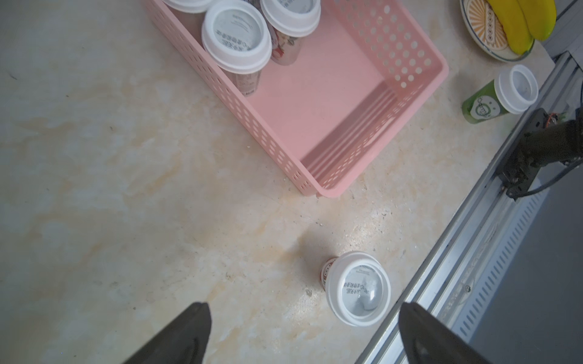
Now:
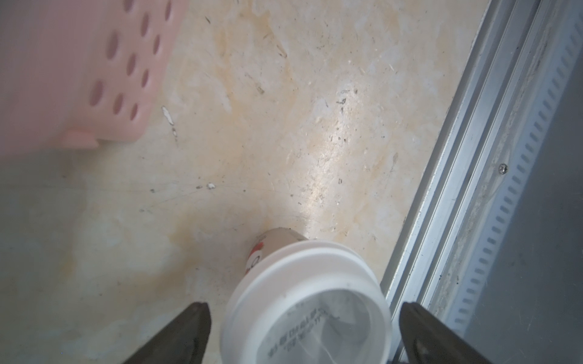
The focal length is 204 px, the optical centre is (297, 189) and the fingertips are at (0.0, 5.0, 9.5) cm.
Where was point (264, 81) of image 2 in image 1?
[355, 194]
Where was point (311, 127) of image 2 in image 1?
[368, 219]
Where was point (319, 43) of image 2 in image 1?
[381, 189]
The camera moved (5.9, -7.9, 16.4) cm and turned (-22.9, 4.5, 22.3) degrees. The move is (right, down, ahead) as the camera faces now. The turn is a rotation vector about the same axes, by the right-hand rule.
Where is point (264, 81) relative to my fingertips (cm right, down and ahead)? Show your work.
In image 1: (355, 194)
Lens distortion: small
Without the rotation = (355, 194) rotated by (22.9, -4.5, -22.3) degrees = (324, 90)
Disparity in x = 324 - 264 = 60 px
Pixels from centre = 324 - 297 = 27 px
Depth = (focal length × move right - pixels from centre × move ahead) / disparity = (204 × 5.9 - 27 × 16.4) / 60 = (1203.6 - 442.8) / 60 = 760.8 / 60 = 12.7 cm
Right of the camera ≈ -2.0 cm
Down from the camera ≈ -6.3 cm
From the fingertips = (right, down, depth) - fingertips = (-2.0, -6.3, 12.7) - (0.0, 5.0, 9.5) = (-2.0, -11.3, 3.2) cm
Would the fingertips close on that exact spot? no
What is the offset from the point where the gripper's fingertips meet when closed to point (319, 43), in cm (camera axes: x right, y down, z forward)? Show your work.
In image 1: (381, 189)
Lens distortion: small, but non-square pixels can throw off triangulation
Depth ≈ 13.4 cm
Right of the camera ≈ 1.5 cm
Down from the camera ≈ -9.0 cm
From the fingertips = (right, down, depth) - fingertips = (1.5, -9.0, 13.4) - (0.0, 5.0, 9.5) = (1.5, -14.0, 3.9) cm
Would the fingertips close on that exact spot? no
